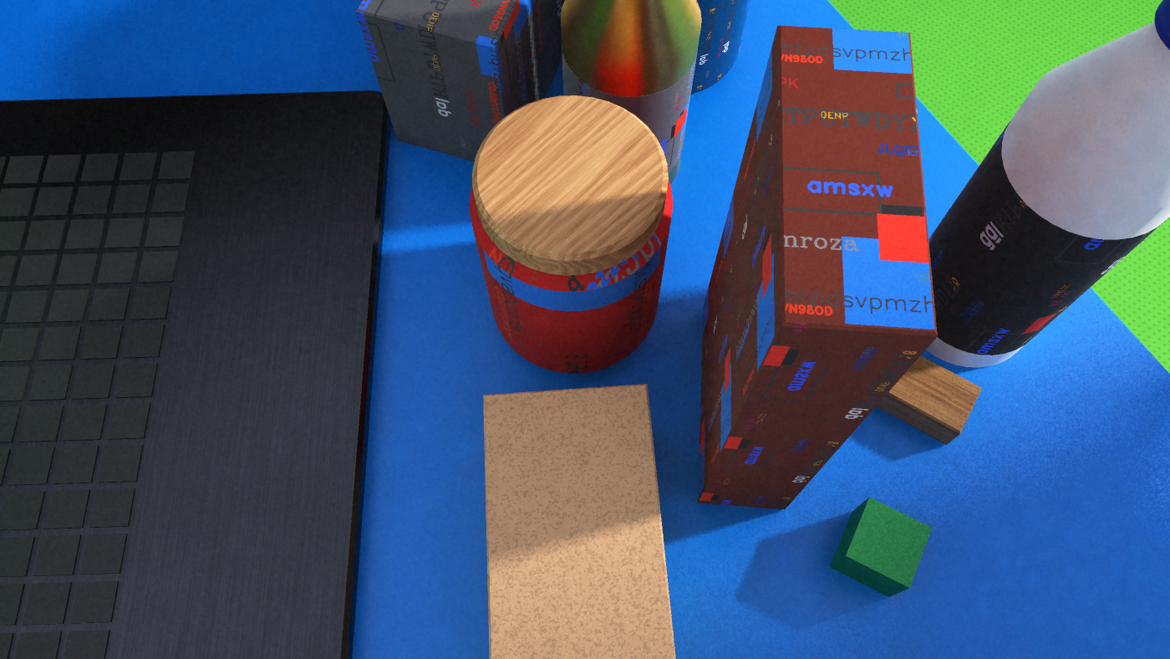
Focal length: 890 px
What's the 3D distance the block at column 881, row 548 to the jar at column 572, row 230? 0.175 meters
how much further is the block at column 881, row 548 than the box at column 815, row 265 from the cam 0.130 meters
Give me the direct distance from the box at column 815, row 265 to pixel column 68, row 622. 0.323 meters
Tell me how far into the scene the jar at column 572, row 230 sits, measured from the camera. 0.316 meters
